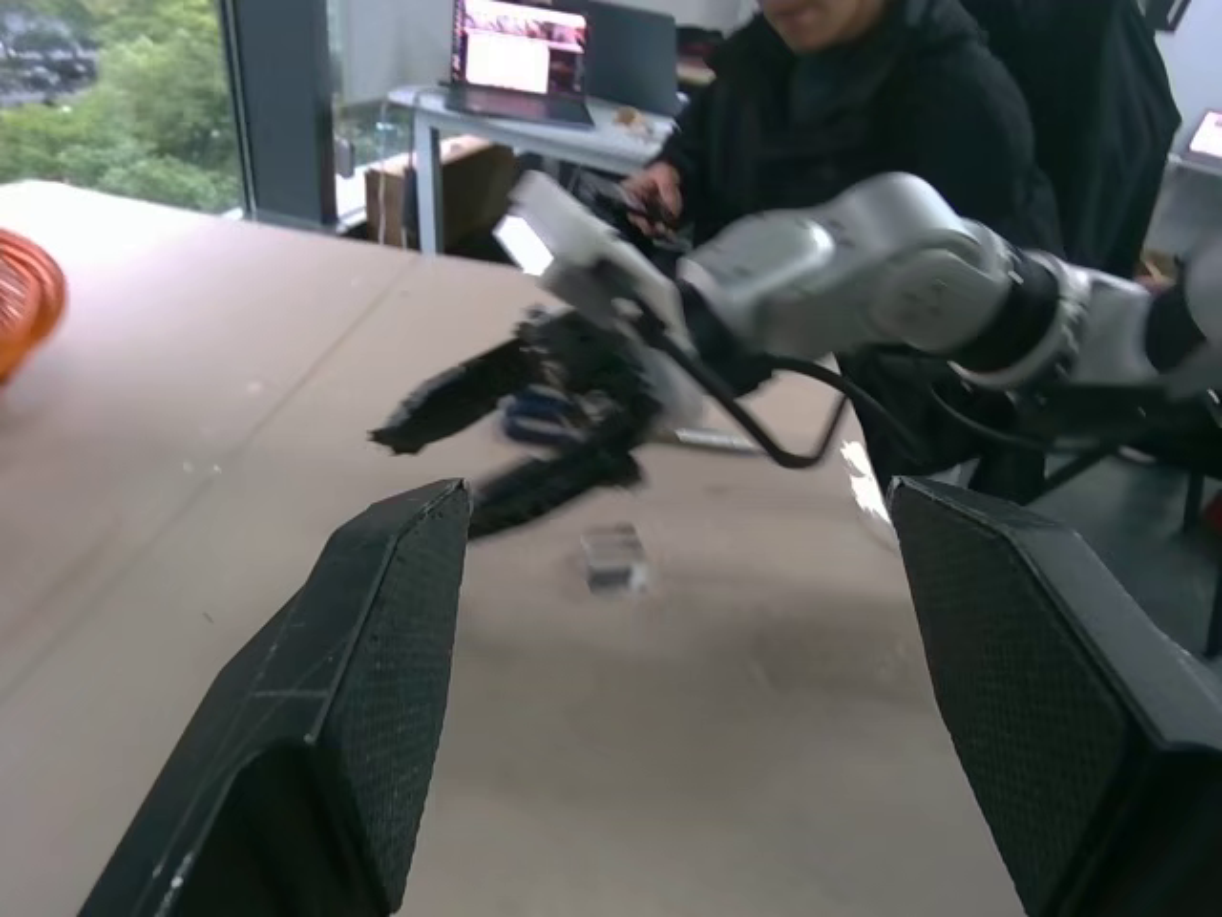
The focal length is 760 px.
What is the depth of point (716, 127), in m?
1.023
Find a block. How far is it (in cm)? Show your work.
Location: (611, 558)
Opposite edges: (612, 526), (618, 591)
Size in the image = √((618 - 612)² + (591 - 526)²) = 65 px
True size ≈ 3.1 cm
Distance = focal length × true size / size in the image = 760 × 3.1 / 65 = 36.2 cm
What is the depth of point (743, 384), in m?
0.325
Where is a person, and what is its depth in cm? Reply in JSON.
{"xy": [860, 94], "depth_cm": 85.5}
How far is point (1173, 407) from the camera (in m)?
0.329
